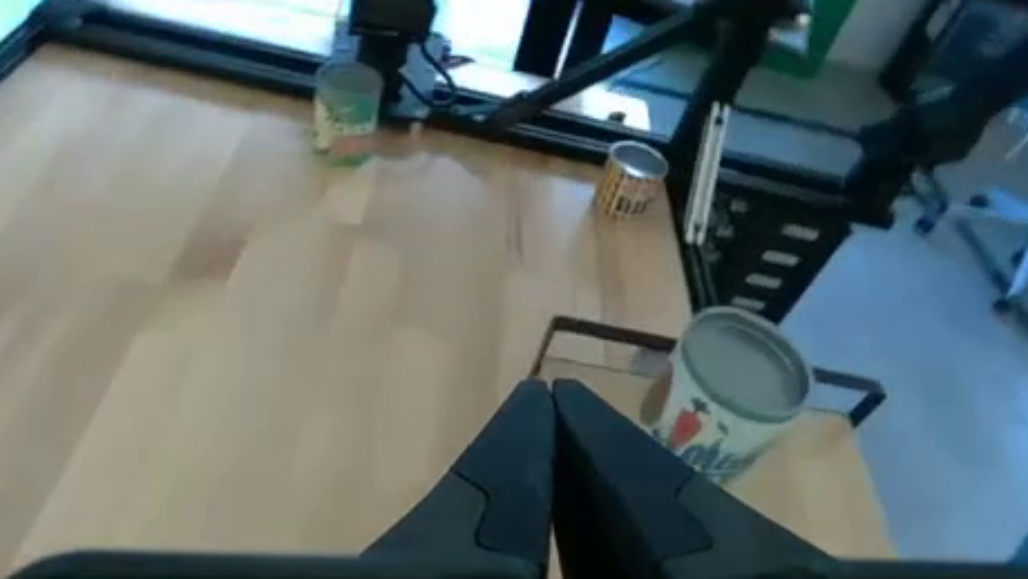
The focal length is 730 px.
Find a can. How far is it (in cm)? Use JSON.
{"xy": [740, 378], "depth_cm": 34.2}
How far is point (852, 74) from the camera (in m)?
3.630
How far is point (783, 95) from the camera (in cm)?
328.0
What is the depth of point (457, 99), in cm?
84.6
